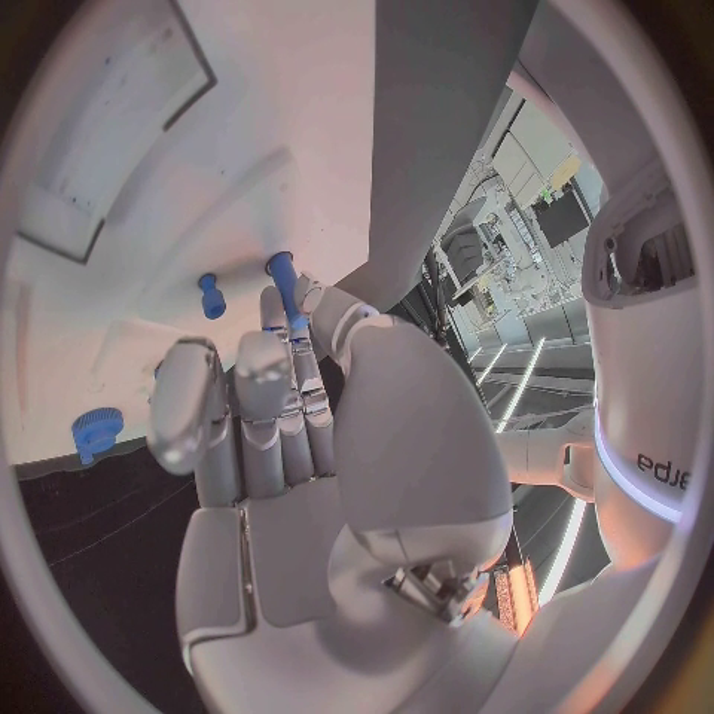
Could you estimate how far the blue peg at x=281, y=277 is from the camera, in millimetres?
126 mm
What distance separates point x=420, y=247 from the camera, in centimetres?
33.0 cm
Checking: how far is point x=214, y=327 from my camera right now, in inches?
5.9 in
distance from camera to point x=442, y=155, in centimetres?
14.0 cm
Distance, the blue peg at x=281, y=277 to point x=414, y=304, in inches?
25.6 in
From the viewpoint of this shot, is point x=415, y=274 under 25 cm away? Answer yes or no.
no
